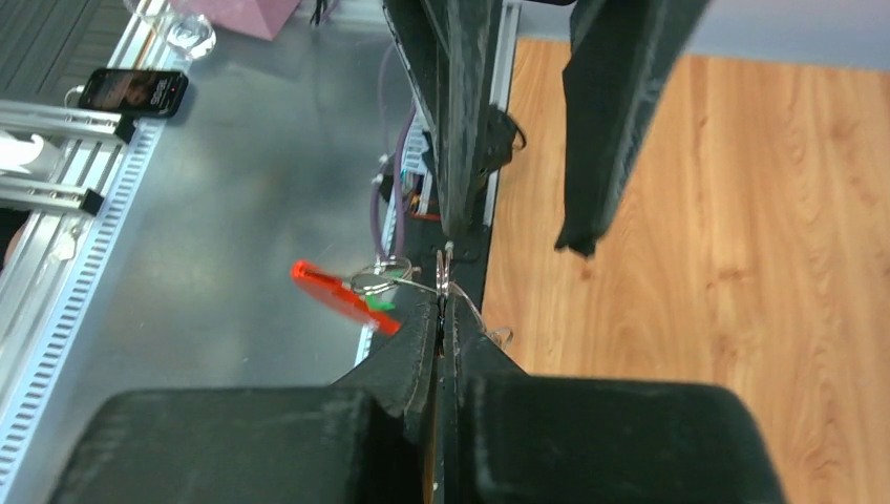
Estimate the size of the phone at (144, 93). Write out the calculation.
Actual size ≈ 14.6 cm
Edge pixels: (83, 90), (183, 95)
Size in pixels = √((183 − 83)² + (95 − 90)²) = 100 px
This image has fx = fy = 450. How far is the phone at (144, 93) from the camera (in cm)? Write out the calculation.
Distance from the camera = focal length × actual size / size in pixels = 450 × 14.6 / 100 = 65.7 cm
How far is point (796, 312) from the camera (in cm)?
50.2
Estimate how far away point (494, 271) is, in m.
0.535
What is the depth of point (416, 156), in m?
0.590
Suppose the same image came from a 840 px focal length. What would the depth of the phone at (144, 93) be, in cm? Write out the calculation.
Distance from the camera = focal length × actual size / size in pixels = 840 × 14.6 / 100 = 122.6 cm
